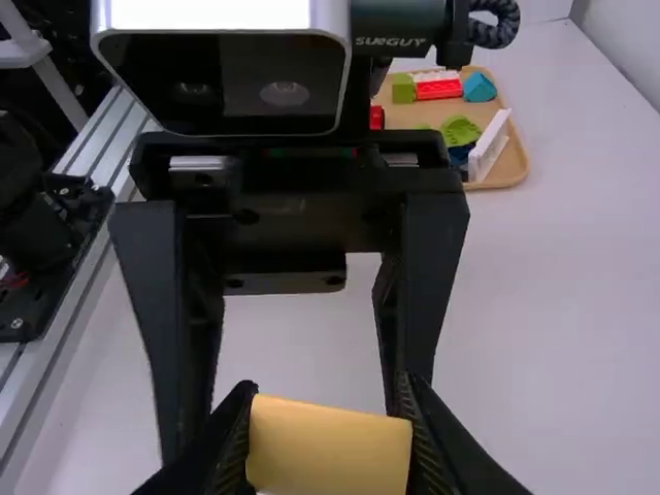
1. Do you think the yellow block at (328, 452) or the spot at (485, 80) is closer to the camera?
the yellow block at (328, 452)
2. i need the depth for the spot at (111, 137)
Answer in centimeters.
about 58.3cm
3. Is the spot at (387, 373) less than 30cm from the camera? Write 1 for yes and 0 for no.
1
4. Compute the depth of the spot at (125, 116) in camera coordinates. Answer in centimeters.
about 62.1cm
